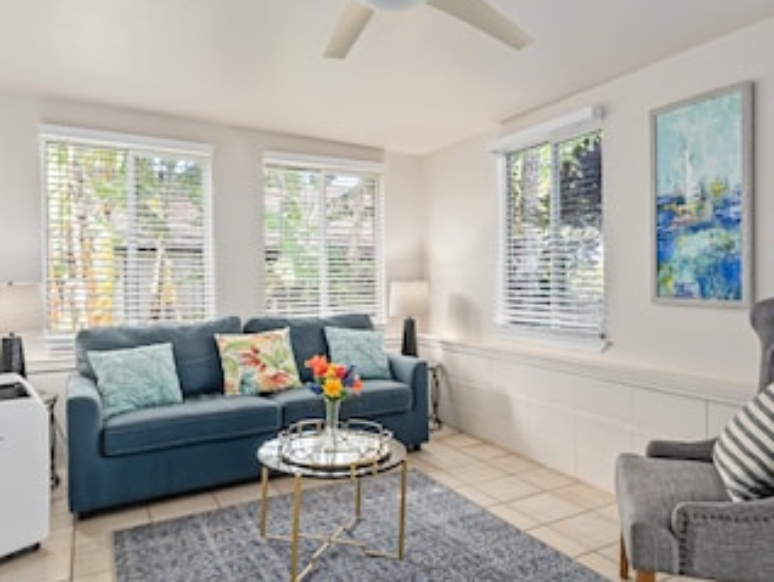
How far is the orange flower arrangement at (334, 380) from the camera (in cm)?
273.4
